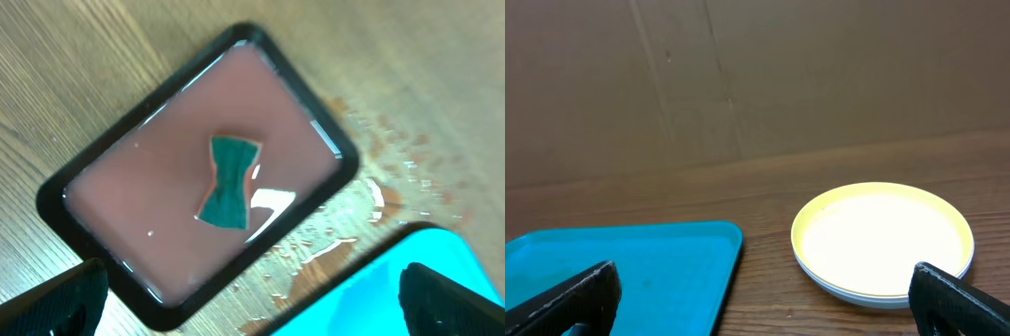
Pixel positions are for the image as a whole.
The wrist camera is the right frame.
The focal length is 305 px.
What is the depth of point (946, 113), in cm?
55.1
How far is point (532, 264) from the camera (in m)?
0.448
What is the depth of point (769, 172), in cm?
57.3
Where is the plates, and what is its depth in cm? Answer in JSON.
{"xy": [883, 241], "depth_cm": 34.5}
